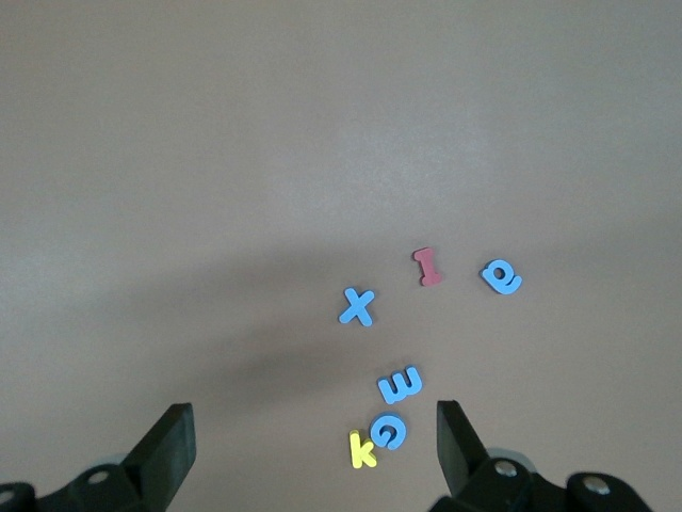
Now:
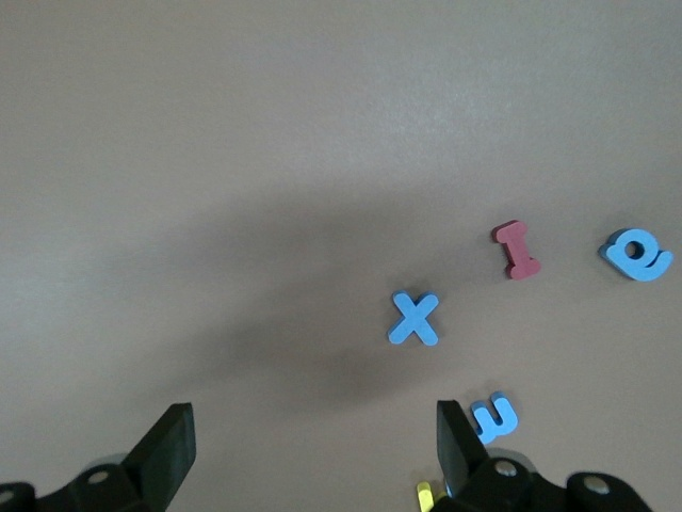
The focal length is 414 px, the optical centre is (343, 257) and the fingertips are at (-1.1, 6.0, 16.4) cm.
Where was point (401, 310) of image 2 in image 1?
[349, 300]
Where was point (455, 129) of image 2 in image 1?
[393, 185]
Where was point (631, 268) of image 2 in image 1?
[497, 285]
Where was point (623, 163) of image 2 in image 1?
[495, 218]
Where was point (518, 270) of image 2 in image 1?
[427, 279]
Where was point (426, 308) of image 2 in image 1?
[366, 300]
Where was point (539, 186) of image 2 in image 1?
[444, 226]
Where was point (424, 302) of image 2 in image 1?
[365, 295]
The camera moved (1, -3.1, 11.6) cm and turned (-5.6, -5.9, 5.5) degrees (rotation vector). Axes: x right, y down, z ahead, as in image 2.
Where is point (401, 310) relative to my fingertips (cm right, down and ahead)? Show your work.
In image 1: (349, 300)
Lens distortion: small
With the camera's turn undone = (349, 300) rotated by (5.6, 5.9, -5.5) degrees = (394, 257)
Disparity in y = 257 − 310 = -53 px
Pixels from centre = 257 − 257 = 0 px
Depth = (focal length × move down − pixels from centre × move ahead) ÷ disparity = (414 × (-3.1) − 0 × 11.6) ÷ (-53) = (-1283.4 − 0) ÷ (-53) = -1283.4 ÷ (-53) = 24.2 cm
Right of the camera = (x − centre x) × depth ÷ focal length = (401 − 343) × 24.2 ÷ 414 = 3.4 cm
Down from the camera = (y − centre y) × depth ÷ focal length = (310 − 257) × 24.2 ÷ 414 = 3.1 cm
From the fingertips = (right, down, depth) − fingertips = (3.4, 3.1, 24.2) − (-1.1, 6.0, 16.4) = (4.5, -2.9, 7.8) cm
Between the fingers? no
